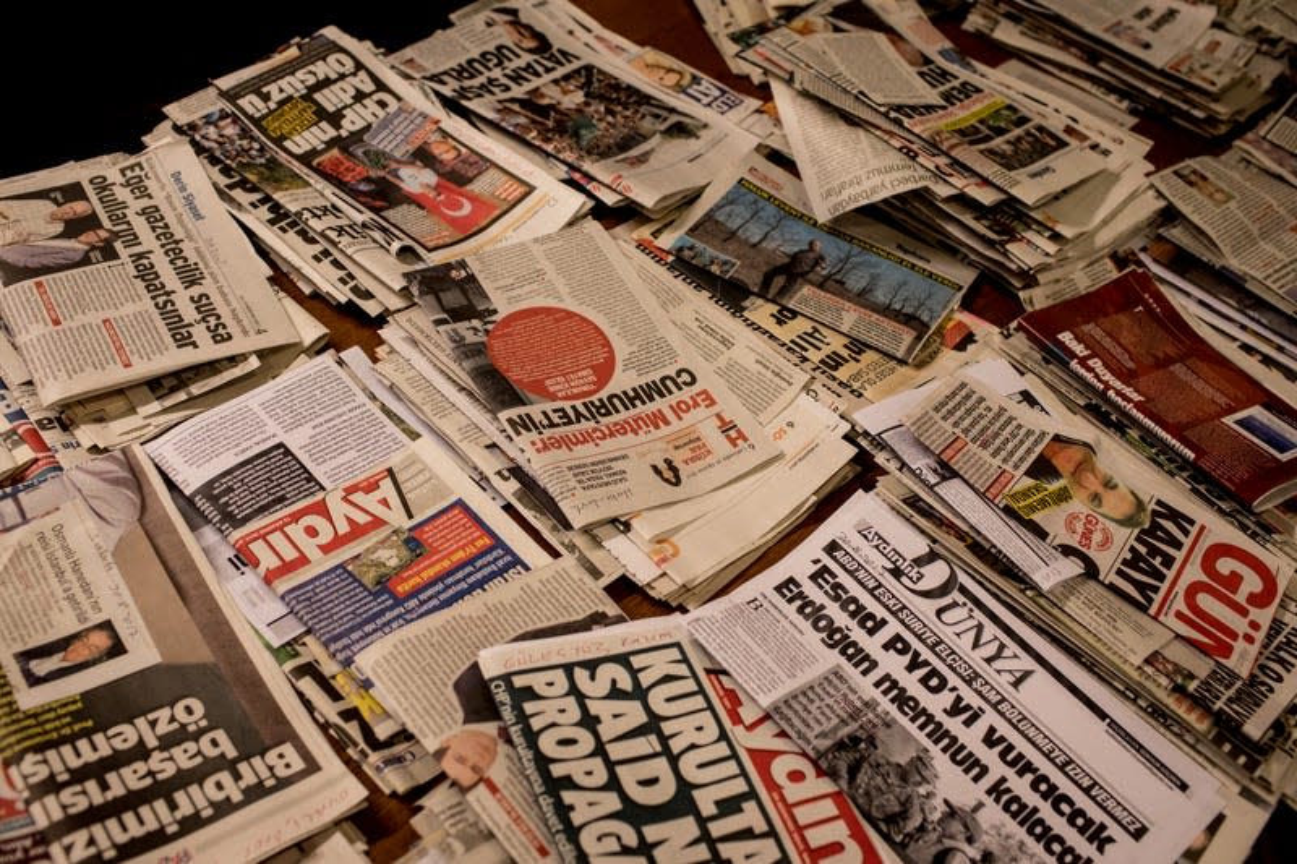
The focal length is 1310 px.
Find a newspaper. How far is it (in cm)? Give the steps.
Pixel: (341, 504)
Opposite edges: (185, 423), (487, 582)
Apparent size = sqrt((487 - 185)^2 + (582 - 423)^2) = 341 px
Real size: about 31.1 cm
Depth = focal length * real size / apparent size = 1310 * 31.1 / 341 = 119.5 cm
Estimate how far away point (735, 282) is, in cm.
143.1
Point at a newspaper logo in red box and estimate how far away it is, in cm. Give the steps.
Pixel: (326, 526)
Opposite edges: (245, 560), (401, 491)
Apparent size = sqrt((401 - 245)^2 + (560 - 491)^2) = 171 px
Real size: about 15.3 cm
Depth = focal length * real size / apparent size = 1310 * 15.3 / 171 = 117.2 cm
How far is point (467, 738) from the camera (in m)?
1.059
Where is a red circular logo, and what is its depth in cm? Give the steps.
Pixel: (552, 352)
Opposite edges: (487, 336), (613, 368)
Apparent size = sqrt((613 - 487)^2 + (368 - 336)^2) = 130 px
Real size: about 13.0 cm
Depth = focal length * real size / apparent size = 1310 * 13.0 / 130 = 131.0 cm
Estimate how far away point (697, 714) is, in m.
1.102
